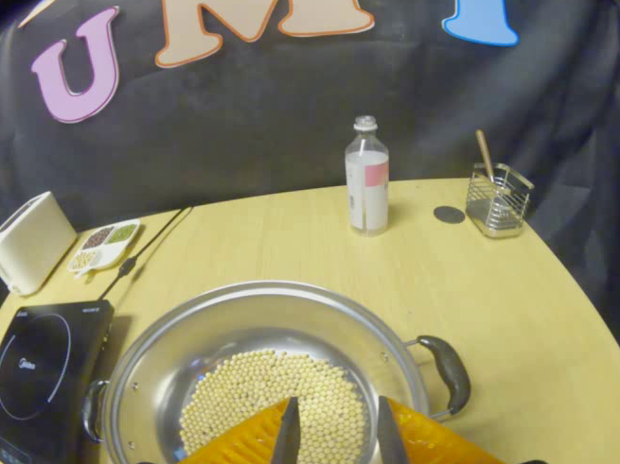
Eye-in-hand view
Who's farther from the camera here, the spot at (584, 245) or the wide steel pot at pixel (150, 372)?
The spot at (584, 245).
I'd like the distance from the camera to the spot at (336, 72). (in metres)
Approximately 0.434 metres.
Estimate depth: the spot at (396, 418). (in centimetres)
Approximately 10.1 centimetres.
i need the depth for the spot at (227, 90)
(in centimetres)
Approximately 45.2 centimetres.
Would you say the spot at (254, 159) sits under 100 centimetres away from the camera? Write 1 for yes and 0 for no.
1
